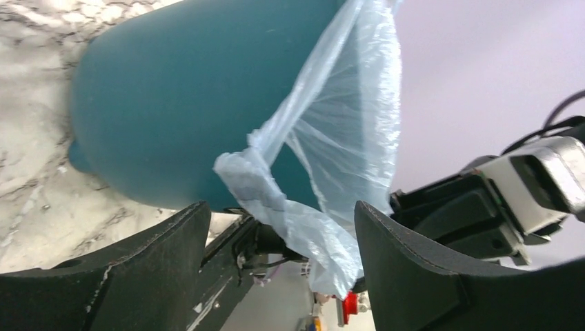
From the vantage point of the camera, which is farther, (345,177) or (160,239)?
(345,177)

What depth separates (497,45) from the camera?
0.691m

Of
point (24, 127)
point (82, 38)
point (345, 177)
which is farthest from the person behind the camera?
point (82, 38)

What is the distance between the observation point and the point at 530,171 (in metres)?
0.202

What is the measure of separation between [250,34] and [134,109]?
10.9 cm

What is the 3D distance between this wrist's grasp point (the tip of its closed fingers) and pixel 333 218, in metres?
0.066

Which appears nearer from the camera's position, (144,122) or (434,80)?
(144,122)

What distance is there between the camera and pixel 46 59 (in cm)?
26.4

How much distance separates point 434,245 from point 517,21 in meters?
0.818

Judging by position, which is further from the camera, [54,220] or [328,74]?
[54,220]

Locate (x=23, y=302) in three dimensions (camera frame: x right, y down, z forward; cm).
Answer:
(-4.5, 2.2, 4.8)

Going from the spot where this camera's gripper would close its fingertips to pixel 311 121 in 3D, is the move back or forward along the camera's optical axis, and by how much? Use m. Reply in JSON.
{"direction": "forward", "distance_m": 0.033}

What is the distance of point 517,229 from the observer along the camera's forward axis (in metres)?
0.219

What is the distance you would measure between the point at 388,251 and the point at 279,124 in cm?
9.2

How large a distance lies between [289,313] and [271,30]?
32.19 inches

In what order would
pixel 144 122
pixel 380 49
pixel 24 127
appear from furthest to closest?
pixel 24 127 > pixel 144 122 > pixel 380 49

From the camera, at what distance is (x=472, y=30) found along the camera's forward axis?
0.699 meters

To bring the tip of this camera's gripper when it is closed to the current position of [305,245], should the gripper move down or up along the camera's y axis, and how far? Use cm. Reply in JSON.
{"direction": "down", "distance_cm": 2.9}

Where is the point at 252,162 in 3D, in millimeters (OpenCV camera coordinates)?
(-23, -3, 159)

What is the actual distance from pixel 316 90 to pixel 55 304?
138mm

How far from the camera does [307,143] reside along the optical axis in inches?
7.46

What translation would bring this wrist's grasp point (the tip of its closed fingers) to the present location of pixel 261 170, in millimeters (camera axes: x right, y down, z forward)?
(-11, -18, 10)

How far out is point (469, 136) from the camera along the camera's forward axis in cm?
76.0

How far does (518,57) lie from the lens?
68.3cm

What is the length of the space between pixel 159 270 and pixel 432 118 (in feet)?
2.651

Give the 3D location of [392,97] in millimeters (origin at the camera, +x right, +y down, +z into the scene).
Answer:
(55, -40, 169)

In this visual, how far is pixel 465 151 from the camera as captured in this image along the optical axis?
2.534 feet
